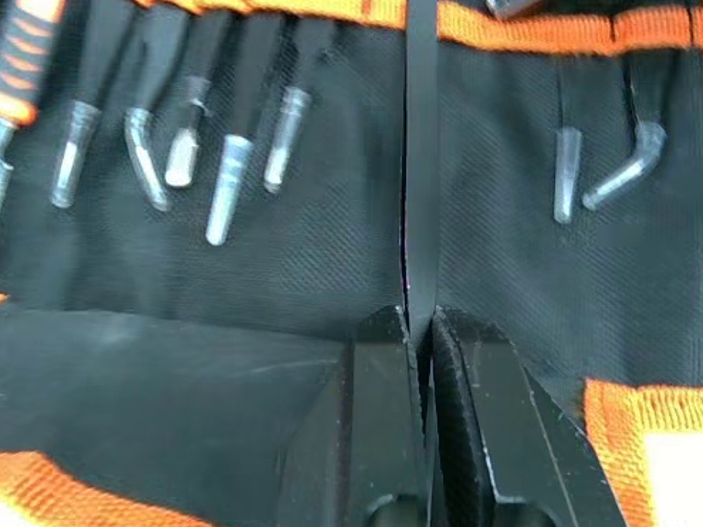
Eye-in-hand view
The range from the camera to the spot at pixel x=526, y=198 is 13.4 centimetres.
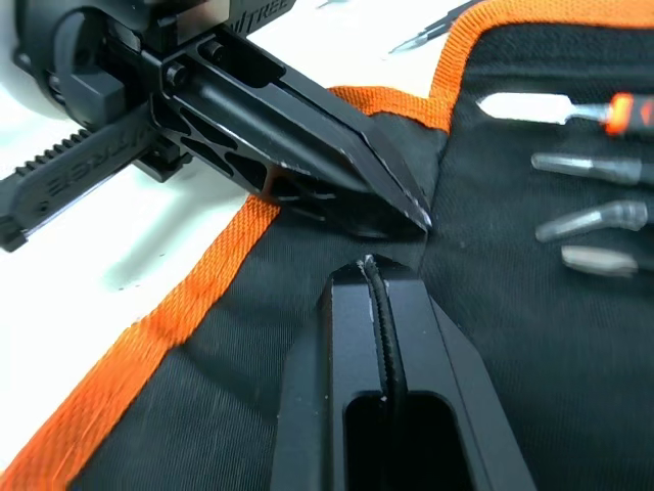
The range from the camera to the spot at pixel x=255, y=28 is 12.4 centimetres.
